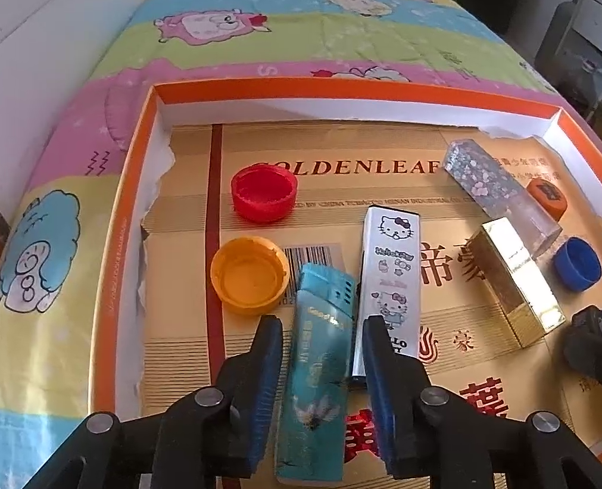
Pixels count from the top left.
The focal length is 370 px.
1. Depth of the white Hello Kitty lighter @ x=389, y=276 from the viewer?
about 5.6 inches
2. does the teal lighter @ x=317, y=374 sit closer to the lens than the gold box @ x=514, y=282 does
yes
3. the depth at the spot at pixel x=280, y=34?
about 12.2 inches
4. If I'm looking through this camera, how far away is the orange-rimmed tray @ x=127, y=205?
about 5.6 inches
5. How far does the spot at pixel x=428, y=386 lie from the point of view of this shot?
about 3.3 inches
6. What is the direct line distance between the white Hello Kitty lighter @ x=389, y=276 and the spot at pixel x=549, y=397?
about 3.8 inches
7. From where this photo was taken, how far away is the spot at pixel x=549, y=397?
about 5.1 inches
